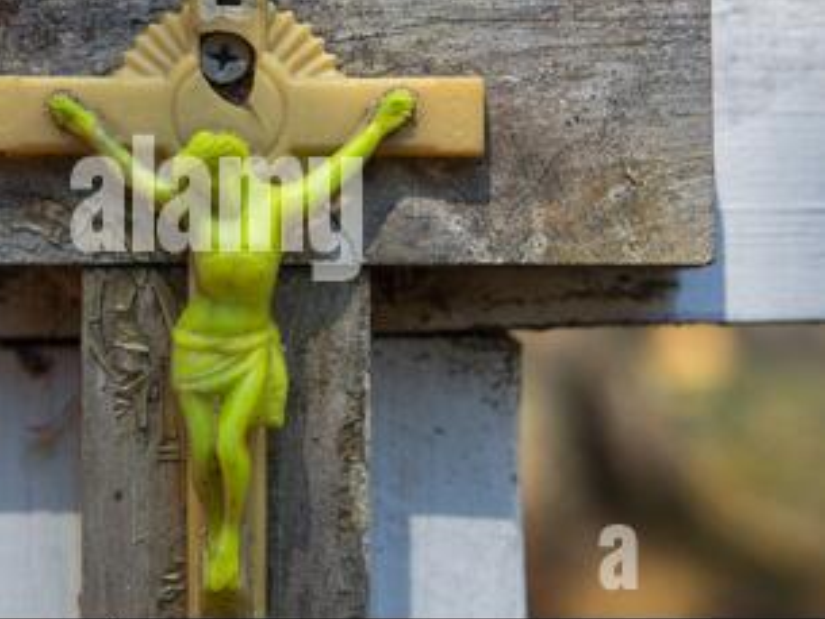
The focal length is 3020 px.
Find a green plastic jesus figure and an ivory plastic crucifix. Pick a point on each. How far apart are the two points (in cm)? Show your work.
Green plastic jesus figure: at (233, 301), depth: about 83.3 cm
Ivory plastic crucifix: at (220, 120), depth: about 85.3 cm
Offset in the image plane: about 5.1 cm
Depth offset = 85.3 - 83.3 = 2.0 cm
Distance = sqrt(offset in the image plane^2 + depth offset^2) = sqrt(5.1^2 + 2.0^2) = 5.5 cm
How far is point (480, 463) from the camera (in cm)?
92.4
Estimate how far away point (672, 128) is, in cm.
86.6
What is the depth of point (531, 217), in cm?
86.5
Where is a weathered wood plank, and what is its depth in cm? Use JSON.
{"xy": [512, 206], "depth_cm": 86.5}
